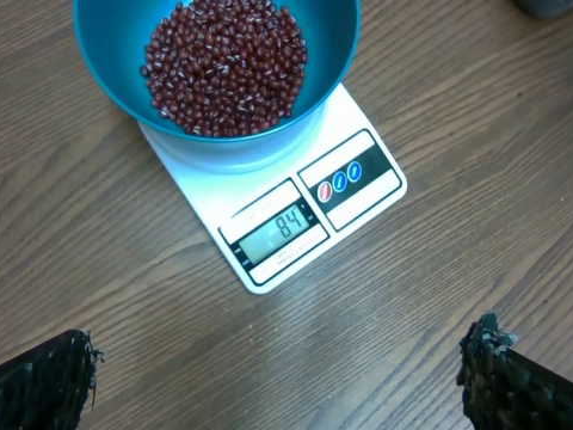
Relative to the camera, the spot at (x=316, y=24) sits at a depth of 0.277 m.
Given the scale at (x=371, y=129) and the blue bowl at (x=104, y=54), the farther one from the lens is the scale.
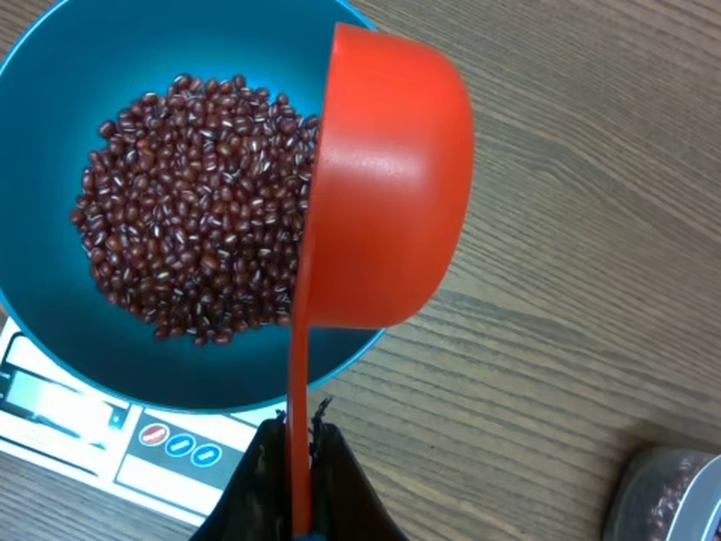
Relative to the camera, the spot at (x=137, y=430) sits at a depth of 0.237 m.
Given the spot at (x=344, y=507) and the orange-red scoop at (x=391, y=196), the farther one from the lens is the orange-red scoop at (x=391, y=196).
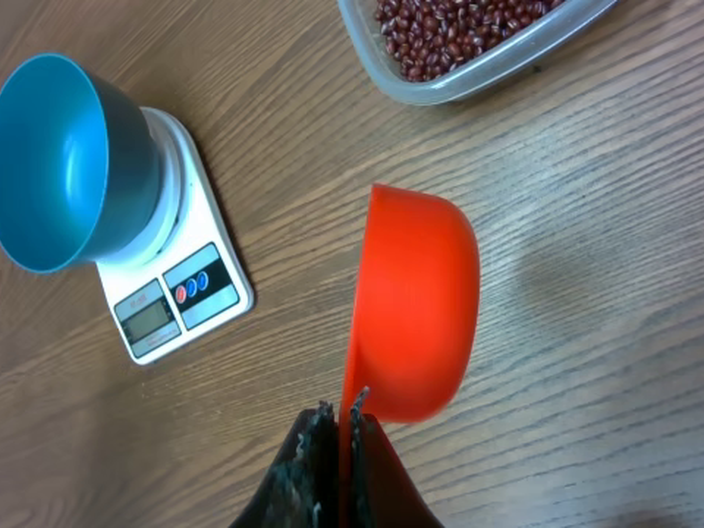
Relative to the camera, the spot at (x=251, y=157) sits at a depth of 0.396 m.
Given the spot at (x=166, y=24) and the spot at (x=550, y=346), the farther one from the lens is the spot at (x=166, y=24).
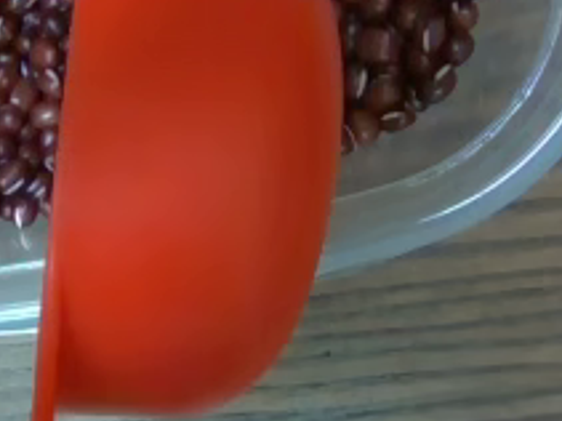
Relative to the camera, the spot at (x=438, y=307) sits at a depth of 0.220 m.
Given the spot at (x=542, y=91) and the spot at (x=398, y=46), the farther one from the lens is the spot at (x=398, y=46).
